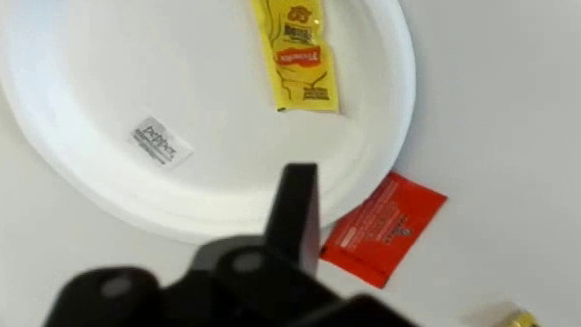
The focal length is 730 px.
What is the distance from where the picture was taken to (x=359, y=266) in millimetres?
463

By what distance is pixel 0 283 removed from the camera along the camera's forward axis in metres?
0.534

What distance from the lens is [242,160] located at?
434mm

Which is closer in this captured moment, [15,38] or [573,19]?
[573,19]

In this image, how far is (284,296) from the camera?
10.9 cm

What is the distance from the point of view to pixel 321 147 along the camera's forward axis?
41.8cm

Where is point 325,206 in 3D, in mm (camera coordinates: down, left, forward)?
(24, -21, 422)

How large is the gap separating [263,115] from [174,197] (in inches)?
3.09

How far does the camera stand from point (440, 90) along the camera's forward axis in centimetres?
38.6

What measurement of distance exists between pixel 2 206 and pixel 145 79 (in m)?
0.148

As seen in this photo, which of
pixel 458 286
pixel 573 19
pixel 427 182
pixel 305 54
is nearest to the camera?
pixel 573 19

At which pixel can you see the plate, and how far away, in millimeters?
[91, 45], 410 millimeters

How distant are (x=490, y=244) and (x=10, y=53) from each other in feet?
0.955

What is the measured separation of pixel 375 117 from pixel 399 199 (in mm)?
63

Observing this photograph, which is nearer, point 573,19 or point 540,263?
point 573,19

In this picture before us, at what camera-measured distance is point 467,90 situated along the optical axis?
0.383 metres

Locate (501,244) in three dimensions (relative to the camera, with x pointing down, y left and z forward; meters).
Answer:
(0.049, -0.128, 0.435)

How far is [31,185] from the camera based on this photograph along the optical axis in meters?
0.480

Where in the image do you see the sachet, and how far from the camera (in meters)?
(295, 45), 0.383 meters
